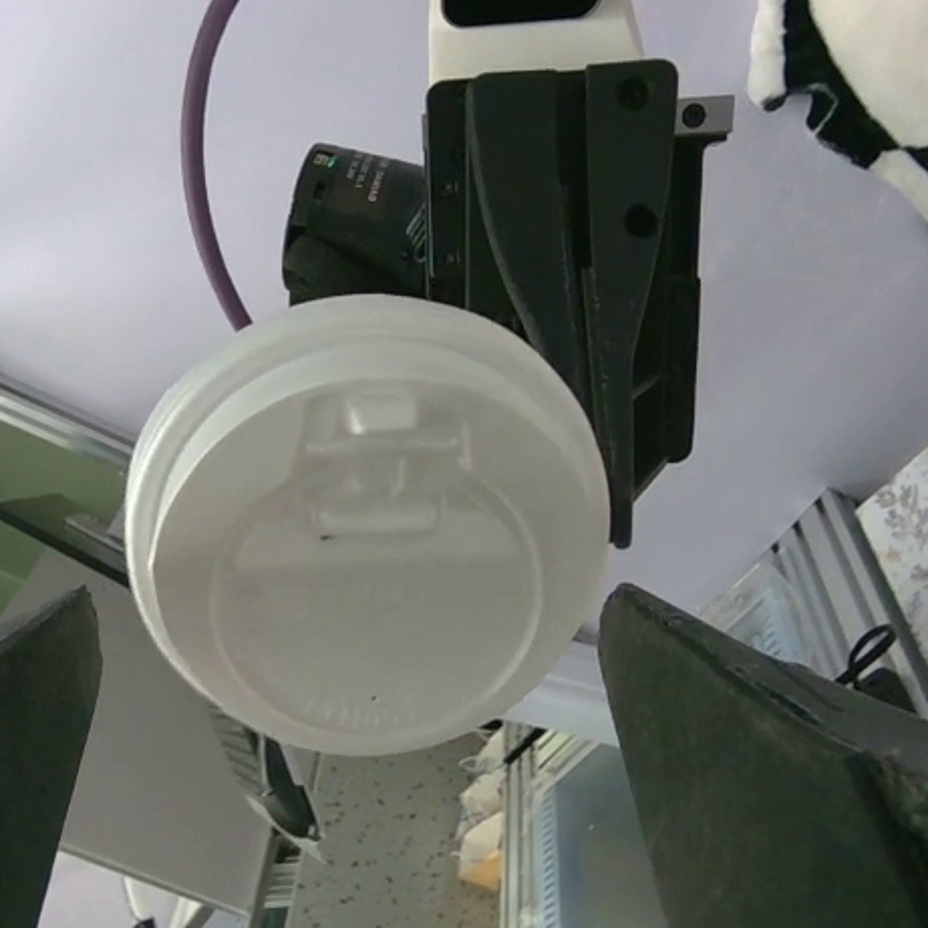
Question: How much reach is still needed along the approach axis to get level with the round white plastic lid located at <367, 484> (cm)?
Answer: 0.5cm

